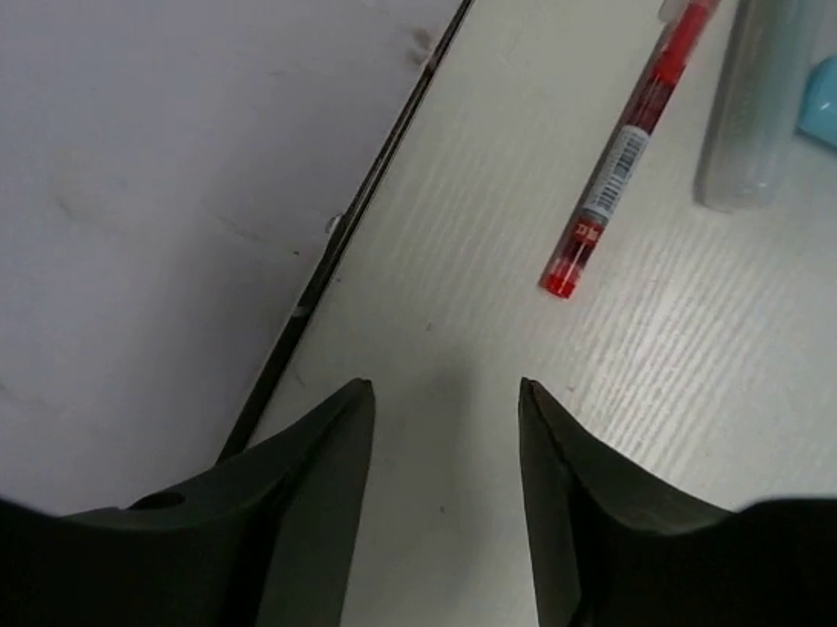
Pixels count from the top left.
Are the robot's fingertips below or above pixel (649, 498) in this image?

above

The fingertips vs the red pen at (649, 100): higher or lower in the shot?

lower

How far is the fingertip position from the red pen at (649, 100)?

about 0.116 m

